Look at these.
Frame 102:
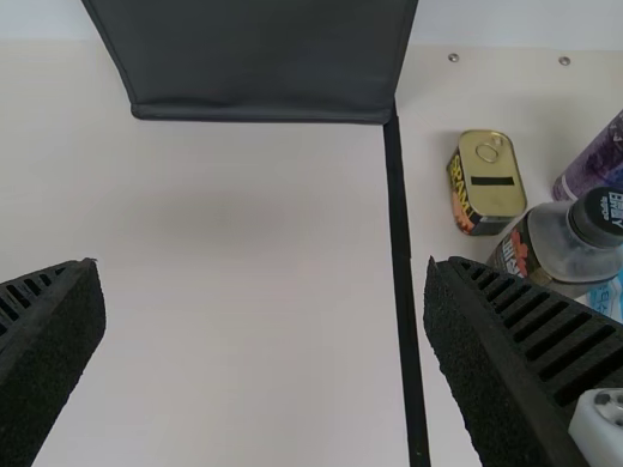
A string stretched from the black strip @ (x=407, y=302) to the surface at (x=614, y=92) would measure 15 inches.
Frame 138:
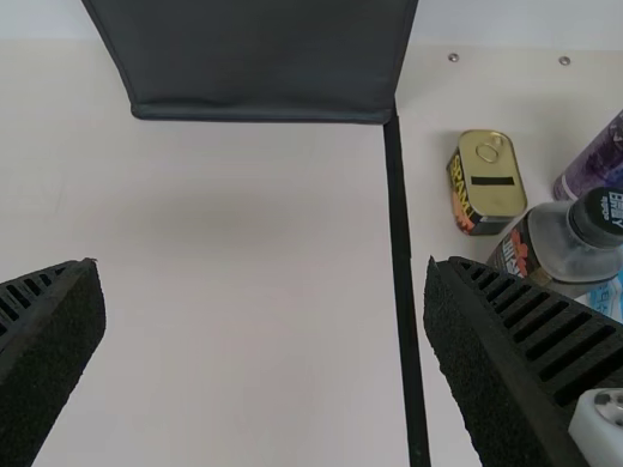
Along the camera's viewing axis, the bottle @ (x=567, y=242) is 14 inches out.
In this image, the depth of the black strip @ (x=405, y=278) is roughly 18 inches.
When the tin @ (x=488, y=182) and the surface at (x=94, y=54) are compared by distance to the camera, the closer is the tin @ (x=488, y=182).
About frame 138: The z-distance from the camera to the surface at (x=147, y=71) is 19 inches.
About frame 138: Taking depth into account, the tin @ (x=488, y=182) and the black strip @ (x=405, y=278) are 5 inches apart.
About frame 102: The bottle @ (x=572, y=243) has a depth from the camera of 14 inches.
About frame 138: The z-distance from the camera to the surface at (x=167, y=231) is 19 inches.
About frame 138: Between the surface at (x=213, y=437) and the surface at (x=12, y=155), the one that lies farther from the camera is the surface at (x=12, y=155).
